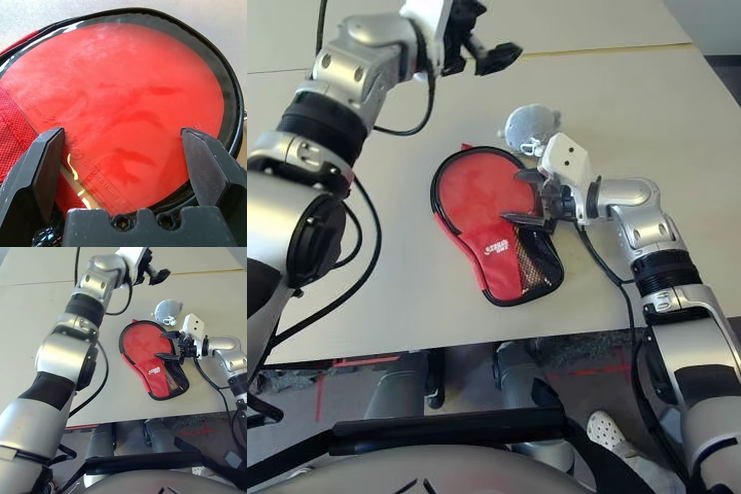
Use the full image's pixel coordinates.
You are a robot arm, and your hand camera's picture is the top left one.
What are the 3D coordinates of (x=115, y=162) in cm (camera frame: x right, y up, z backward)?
(-0.5, -2.3, -12.2)

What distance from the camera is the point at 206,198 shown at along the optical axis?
0.312 feet

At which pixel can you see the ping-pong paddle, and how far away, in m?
(125,92), 0.148 m

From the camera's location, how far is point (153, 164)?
0.124 m

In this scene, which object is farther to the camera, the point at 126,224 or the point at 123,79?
the point at 123,79

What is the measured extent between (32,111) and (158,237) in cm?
10.9

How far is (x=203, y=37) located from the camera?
185mm

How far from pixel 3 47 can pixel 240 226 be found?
201 millimetres

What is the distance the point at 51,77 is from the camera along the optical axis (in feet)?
0.471

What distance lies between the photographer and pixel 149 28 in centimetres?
18.8

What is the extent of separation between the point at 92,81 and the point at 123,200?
3.35 inches

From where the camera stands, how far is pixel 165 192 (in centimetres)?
11.7

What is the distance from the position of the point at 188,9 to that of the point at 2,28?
19.1 centimetres

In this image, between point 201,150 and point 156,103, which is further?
point 156,103

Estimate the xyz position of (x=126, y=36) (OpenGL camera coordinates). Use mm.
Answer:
(2, 77, -178)

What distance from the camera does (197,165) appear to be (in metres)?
0.106

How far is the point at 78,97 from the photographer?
14.0cm

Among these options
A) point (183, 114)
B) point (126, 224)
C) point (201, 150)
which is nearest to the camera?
point (126, 224)
